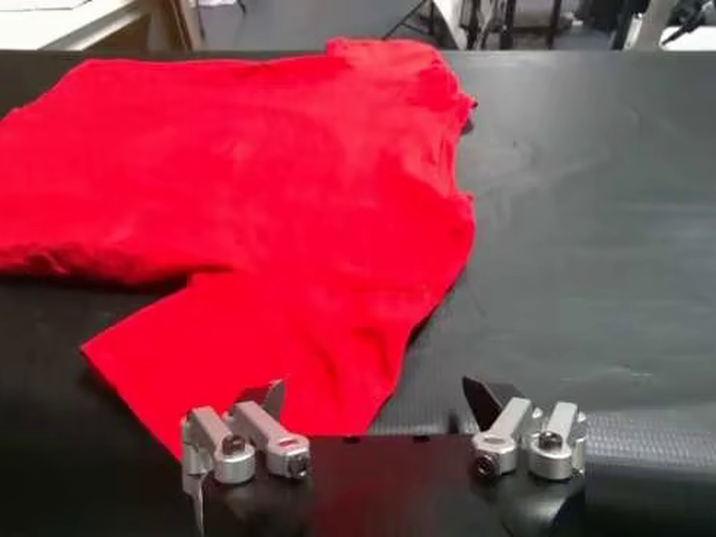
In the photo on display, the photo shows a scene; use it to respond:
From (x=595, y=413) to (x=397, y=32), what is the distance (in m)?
3.665

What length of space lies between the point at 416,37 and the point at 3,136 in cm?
326.5

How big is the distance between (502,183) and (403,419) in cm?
23.7

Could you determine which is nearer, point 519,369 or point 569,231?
point 519,369

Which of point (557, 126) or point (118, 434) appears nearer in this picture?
point (118, 434)

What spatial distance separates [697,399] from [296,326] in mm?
210

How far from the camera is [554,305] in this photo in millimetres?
294

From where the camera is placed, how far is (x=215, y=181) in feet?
1.300

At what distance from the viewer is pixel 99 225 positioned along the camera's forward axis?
0.349 m

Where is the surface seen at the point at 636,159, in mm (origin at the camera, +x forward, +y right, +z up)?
(418, 241, 94)

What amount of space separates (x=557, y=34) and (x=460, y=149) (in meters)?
3.394

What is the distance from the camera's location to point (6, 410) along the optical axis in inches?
10.00

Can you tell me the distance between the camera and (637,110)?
0.490 metres

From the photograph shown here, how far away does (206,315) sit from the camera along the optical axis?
0.900 feet

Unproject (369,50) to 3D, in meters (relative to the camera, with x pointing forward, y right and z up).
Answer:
(0.619, 0.015, 0.279)

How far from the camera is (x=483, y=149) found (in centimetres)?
44.3

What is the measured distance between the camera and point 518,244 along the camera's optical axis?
0.340 meters

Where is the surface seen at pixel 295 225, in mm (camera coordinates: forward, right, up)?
(349, -46, 31)

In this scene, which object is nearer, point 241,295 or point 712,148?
point 241,295

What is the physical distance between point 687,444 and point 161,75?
24.25 inches

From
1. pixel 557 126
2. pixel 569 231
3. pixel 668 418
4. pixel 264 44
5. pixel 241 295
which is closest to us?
pixel 668 418

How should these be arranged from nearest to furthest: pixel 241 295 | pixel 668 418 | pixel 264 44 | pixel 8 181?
pixel 668 418, pixel 241 295, pixel 8 181, pixel 264 44

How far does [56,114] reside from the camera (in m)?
0.509
